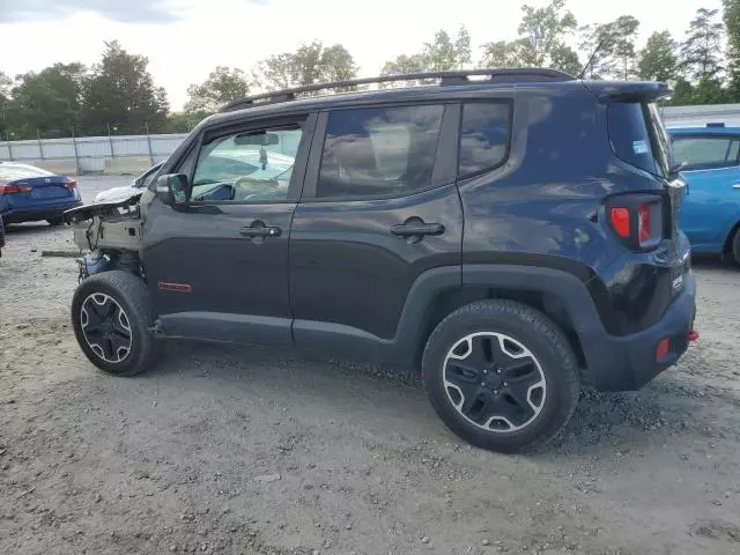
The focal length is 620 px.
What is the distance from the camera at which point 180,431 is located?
363cm

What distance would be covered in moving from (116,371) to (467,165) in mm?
2901

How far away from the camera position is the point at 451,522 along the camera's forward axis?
273 centimetres

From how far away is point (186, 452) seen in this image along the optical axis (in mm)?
3391

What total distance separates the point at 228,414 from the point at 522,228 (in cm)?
211

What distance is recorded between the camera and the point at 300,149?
12.0 feet

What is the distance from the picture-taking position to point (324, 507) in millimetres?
2873

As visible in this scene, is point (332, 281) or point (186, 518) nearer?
point (186, 518)

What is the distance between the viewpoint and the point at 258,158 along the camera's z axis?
405cm

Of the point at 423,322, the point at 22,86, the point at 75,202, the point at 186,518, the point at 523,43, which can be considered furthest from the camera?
the point at 22,86

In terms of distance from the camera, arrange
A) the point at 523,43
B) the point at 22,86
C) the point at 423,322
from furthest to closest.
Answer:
the point at 22,86
the point at 523,43
the point at 423,322

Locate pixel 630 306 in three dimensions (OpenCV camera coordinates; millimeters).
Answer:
(1216, 137, 2906)

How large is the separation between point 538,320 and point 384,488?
1.10 m

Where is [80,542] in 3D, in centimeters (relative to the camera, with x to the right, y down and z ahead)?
(-125, 114, 268)

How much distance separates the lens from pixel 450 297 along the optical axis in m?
3.37

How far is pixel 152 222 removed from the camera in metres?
4.17

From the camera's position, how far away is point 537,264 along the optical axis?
296cm

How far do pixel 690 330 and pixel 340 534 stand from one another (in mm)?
2086

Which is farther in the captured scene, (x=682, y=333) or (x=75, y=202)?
(x=75, y=202)

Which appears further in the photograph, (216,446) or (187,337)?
(187,337)

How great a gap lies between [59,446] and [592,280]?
9.84ft

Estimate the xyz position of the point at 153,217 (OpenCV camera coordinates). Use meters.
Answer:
(-1.45, -0.40, 4.17)

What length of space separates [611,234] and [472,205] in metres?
0.66
